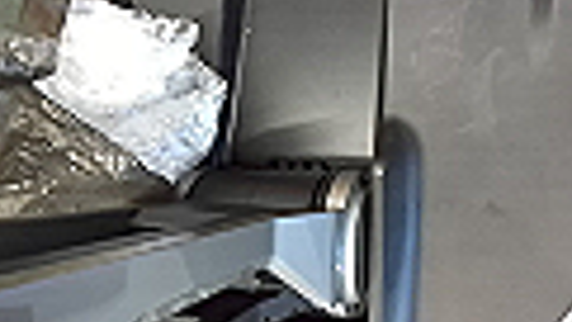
How far does the camera sit from the spot at pixel column 517, row 229? Use mm. Return JSON.
=> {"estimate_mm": 342}
Now find how far the spot at pixel column 517, row 229 is from the spot at pixel column 120, row 277. Use mm. Return JSON.
=> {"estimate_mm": 310}
Depth of the spot at pixel column 40, row 191 from the viewer? Use mm. Return JSON.
=> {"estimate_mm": 288}
In this picture, how far from the camera is the spot at pixel column 130, row 16? Use mm. Return JSON.
=> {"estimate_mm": 340}
